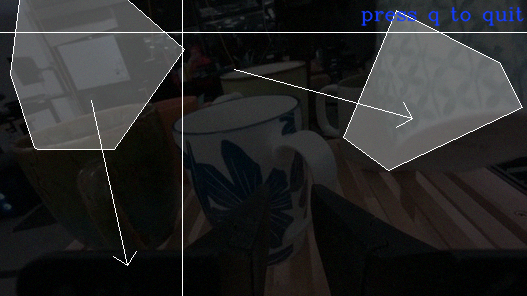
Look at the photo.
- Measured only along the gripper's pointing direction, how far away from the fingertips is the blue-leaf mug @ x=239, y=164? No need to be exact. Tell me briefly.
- 4 cm.
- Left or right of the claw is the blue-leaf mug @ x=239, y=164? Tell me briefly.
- Going by the photo, left.
